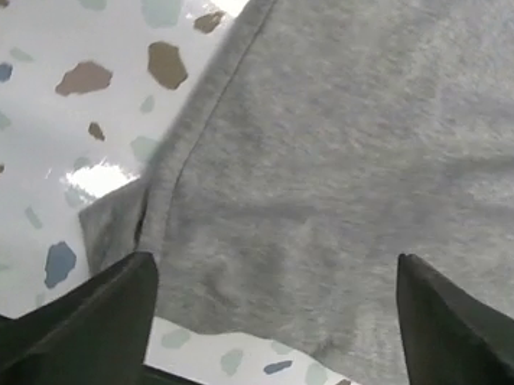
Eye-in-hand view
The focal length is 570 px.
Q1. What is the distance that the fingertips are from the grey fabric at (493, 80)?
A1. 8.4 in.

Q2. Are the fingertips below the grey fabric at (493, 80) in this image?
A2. Yes.

